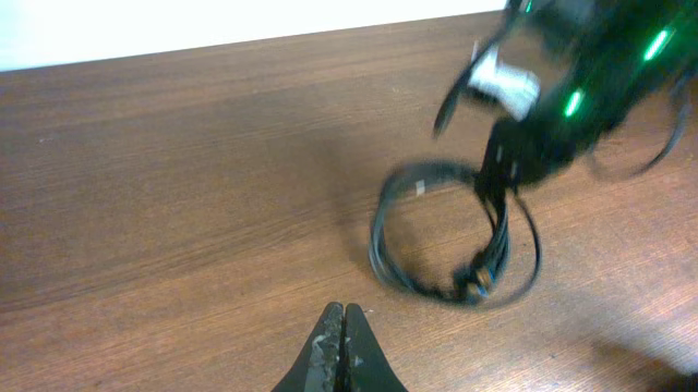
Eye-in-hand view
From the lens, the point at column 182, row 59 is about 23.9 inches away.
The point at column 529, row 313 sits 16.6 inches from the camera.
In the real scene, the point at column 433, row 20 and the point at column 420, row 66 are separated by 7.0 inches, point to point.
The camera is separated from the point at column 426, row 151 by 21.5 inches.
